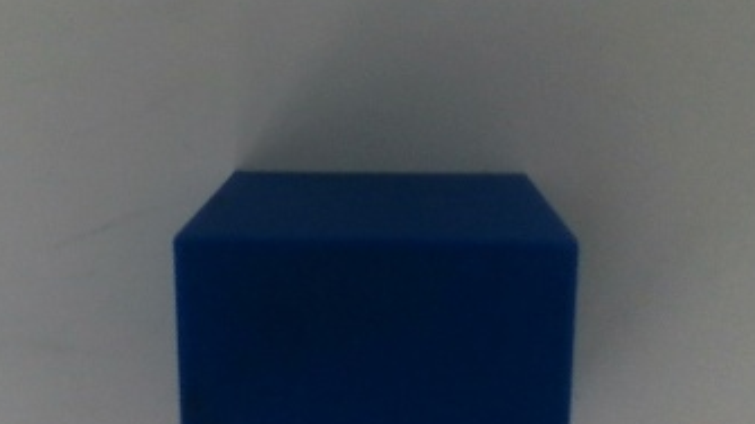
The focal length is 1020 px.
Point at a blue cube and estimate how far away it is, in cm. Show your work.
Pixel: (379, 285)
Edges: (182, 388), (570, 391)
Size in the image = √((570 − 182)² + (391 − 388)²) = 388 px
True size ≈ 4.8 cm
Depth = focal length × true size ÷ size in the image = 1020 × 4.8 ÷ 388 = 12.6 cm
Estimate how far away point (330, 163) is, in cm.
16.7
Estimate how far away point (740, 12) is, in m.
0.158
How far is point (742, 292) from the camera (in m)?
0.167
